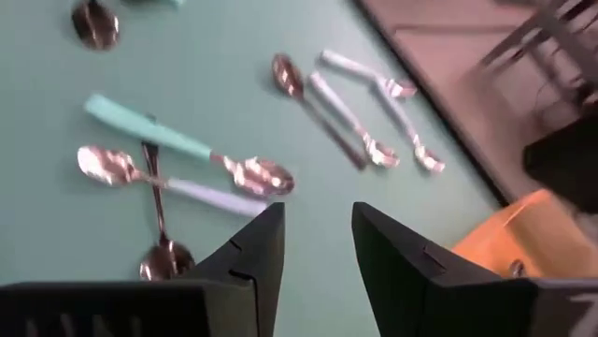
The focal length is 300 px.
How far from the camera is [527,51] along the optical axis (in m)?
2.642

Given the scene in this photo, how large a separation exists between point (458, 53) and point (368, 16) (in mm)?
2521

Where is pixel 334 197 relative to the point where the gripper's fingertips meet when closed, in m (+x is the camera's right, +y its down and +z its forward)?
(0.028, 0.015, 0.216)

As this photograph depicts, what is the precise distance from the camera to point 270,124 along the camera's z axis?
1.108 ft

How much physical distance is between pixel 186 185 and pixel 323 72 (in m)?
0.246

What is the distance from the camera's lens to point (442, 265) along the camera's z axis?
64 mm

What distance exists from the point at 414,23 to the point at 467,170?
2531 millimetres

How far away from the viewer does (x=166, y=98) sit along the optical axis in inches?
11.90

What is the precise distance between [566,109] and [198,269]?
3.585 metres

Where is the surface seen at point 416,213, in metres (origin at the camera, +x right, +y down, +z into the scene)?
(0.140, 0.056, 0.359)

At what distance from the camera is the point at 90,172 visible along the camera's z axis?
235mm

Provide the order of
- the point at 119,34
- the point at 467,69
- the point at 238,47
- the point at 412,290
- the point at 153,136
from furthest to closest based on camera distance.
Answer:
the point at 467,69, the point at 238,47, the point at 119,34, the point at 153,136, the point at 412,290

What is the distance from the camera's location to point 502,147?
7.023 feet

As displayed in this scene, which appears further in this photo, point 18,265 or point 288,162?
point 288,162

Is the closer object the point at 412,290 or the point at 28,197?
the point at 412,290

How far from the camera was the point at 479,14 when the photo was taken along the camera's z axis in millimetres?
3199

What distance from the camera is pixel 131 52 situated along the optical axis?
0.311 metres

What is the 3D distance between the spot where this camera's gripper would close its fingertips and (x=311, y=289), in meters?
0.183

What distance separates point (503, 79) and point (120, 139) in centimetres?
320.6

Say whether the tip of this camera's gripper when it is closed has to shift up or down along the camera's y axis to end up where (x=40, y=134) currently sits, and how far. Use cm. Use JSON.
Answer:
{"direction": "up", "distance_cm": 4.5}

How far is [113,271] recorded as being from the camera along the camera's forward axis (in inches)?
8.62

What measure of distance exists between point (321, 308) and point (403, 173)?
19.9 cm

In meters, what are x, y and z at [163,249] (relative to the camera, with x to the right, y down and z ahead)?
(-0.104, 0.064, 0.237)

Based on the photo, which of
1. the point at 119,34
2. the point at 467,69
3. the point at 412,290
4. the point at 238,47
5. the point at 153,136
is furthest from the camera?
the point at 467,69

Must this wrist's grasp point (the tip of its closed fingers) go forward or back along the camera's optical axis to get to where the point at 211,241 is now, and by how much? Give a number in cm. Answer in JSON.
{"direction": "forward", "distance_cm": 14.6}

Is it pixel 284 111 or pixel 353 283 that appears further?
pixel 284 111

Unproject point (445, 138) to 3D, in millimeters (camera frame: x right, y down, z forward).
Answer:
(219, -43, 449)
